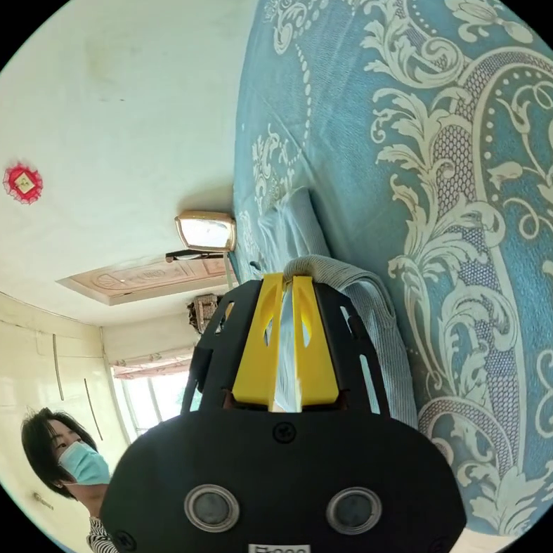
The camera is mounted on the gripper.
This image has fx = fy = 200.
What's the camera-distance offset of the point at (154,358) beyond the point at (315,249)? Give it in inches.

111.4 in

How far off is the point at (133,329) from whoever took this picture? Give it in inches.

122.3 in

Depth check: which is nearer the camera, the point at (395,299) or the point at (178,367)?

the point at (395,299)

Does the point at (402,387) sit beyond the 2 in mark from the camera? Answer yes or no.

yes

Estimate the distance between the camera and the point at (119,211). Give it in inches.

35.6 in

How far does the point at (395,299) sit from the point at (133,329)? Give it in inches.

165.3 in

